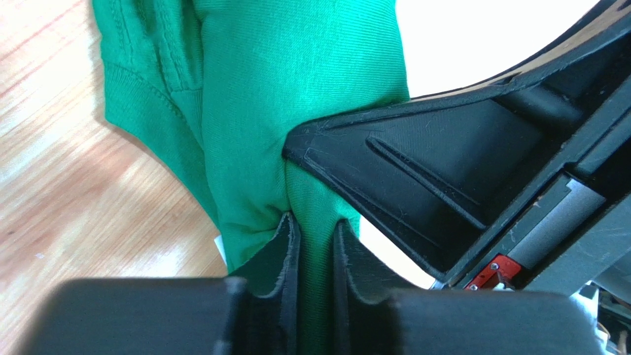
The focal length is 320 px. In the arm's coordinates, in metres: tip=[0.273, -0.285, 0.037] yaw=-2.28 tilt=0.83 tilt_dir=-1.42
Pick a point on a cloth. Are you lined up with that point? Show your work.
Cloth: at (228, 69)
Spot straight below the gripper: (284, 201)
Error right in the image ≈ -0.036 m
Error up in the image ≈ 0.067 m
Image right, in the arm's axes = (cos(yaw), sin(yaw)) = (cos(-2.28), sin(-2.28)) = (-0.651, -0.759)
Image up, in the arm's axes = (-sin(yaw), cos(yaw)) = (0.759, -0.651)
Move = error right * image right + error up * image up = -0.036 * (-0.651, -0.759) + 0.067 * (0.759, -0.651) = (0.074, -0.016) m
New position = tip + move = (0.273, -0.285) + (0.074, -0.016) = (0.347, -0.301) m
Length of the move = sqrt(0.074^2 + (-0.016)^2) = 0.076 m
Lined up (within 0.02 m)? 0.076 >= 0.02, so no
